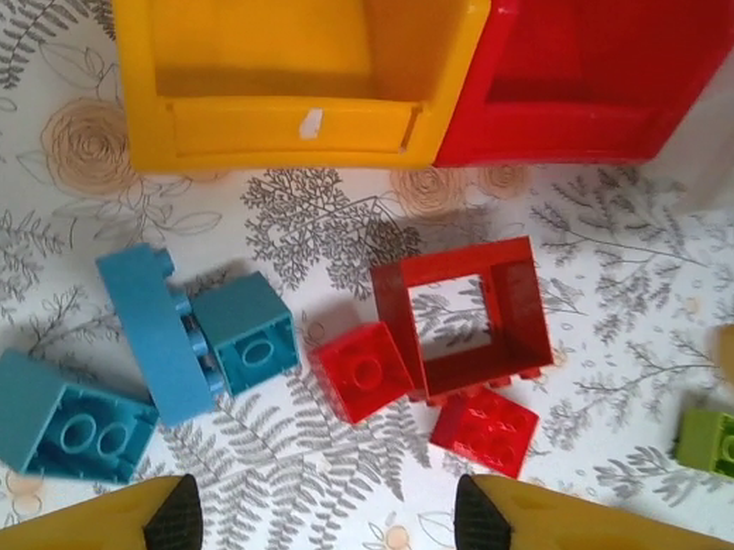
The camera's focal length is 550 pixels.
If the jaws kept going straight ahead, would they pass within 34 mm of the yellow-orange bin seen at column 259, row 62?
no
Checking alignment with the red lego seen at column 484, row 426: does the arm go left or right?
right
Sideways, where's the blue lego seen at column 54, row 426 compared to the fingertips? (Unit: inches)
left: 4 in
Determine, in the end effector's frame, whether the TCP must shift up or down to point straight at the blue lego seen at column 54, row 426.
down
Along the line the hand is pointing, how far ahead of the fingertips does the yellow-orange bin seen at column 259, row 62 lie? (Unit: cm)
19 cm
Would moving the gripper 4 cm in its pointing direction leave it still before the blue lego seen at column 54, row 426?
yes
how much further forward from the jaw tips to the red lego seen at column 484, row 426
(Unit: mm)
124 mm
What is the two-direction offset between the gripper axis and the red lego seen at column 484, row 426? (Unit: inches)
right: 3 in; down: 3 in
